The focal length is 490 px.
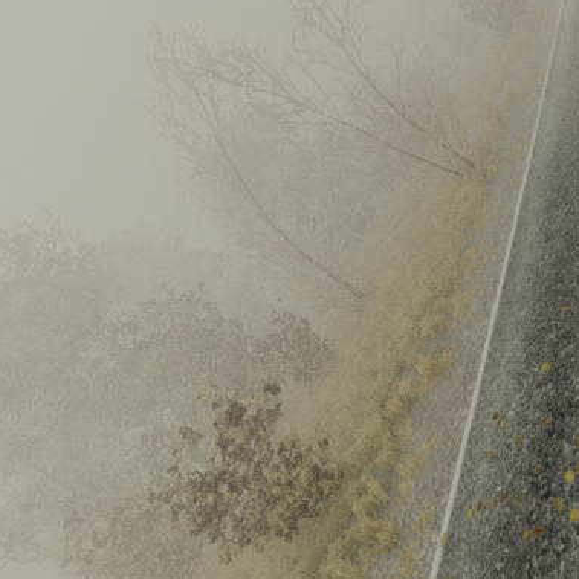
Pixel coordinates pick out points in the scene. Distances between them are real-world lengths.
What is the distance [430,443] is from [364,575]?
7.40 feet

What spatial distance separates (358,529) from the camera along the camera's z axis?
8.75 m

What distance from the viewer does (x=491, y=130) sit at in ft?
55.5

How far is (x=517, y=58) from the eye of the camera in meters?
22.6

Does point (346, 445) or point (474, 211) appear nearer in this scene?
point (346, 445)

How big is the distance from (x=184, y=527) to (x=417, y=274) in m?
8.08

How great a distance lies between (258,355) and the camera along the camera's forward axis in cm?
1911

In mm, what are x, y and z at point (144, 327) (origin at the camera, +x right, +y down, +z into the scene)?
(-5228, 1352, 18825)

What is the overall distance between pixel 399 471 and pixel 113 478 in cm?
1455

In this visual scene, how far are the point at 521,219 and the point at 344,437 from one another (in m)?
6.77

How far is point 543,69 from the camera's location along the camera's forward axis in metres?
16.5

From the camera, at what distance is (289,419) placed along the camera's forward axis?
19106 millimetres

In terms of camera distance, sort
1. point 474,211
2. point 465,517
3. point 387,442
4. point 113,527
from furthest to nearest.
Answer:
point 113,527, point 474,211, point 387,442, point 465,517

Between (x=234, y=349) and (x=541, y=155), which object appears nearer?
(x=541, y=155)

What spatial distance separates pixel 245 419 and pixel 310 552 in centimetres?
286

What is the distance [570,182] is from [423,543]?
6680 millimetres

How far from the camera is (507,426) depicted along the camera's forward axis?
619 centimetres

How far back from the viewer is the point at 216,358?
1978cm

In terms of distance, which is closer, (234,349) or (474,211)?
(474,211)

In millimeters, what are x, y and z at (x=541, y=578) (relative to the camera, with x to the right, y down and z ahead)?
(2319, 2627, 4386)

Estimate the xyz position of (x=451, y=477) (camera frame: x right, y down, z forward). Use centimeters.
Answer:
(240, 273, 707)

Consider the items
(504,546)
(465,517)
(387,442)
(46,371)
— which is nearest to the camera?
(504,546)

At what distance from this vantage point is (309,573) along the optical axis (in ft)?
31.8
